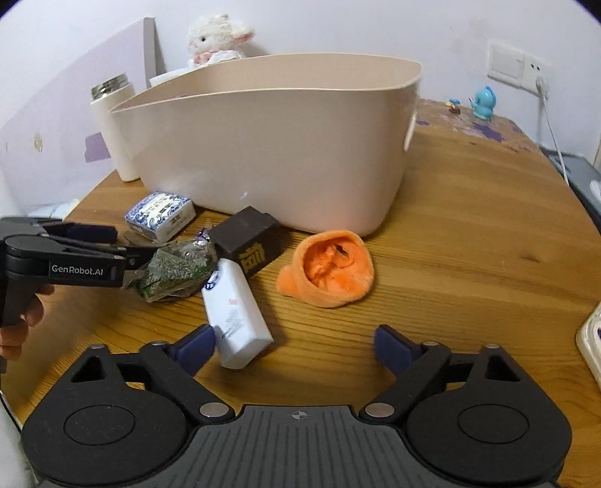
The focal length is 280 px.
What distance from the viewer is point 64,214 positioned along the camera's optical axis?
0.791m

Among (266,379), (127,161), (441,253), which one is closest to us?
(266,379)

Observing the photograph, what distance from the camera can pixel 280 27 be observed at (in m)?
0.432

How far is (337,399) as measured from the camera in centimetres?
13.2

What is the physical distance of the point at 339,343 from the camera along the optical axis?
0.154m

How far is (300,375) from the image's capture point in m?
0.143

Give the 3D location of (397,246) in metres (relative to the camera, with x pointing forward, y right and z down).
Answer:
(0.201, 0.073, -0.013)

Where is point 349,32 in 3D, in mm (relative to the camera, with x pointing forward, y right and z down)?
(414, 100, -462)

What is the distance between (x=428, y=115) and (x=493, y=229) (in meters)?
0.303

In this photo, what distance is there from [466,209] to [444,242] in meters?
0.059

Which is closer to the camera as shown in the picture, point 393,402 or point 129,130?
point 393,402

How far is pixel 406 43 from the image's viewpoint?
40.0 cm

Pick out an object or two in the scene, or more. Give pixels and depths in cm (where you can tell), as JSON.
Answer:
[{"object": "orange cloth", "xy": [331, 268], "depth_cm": 17.2}, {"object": "white box", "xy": [235, 315], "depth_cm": 14.6}, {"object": "blue figurine", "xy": [482, 103], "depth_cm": 38.0}, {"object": "white power strip", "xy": [591, 339]}]

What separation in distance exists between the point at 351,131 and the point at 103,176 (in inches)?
35.79

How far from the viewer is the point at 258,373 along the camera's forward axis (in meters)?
0.146

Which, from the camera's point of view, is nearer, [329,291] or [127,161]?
[329,291]

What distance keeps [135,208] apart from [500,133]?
55.2 centimetres

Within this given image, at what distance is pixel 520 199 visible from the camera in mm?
231
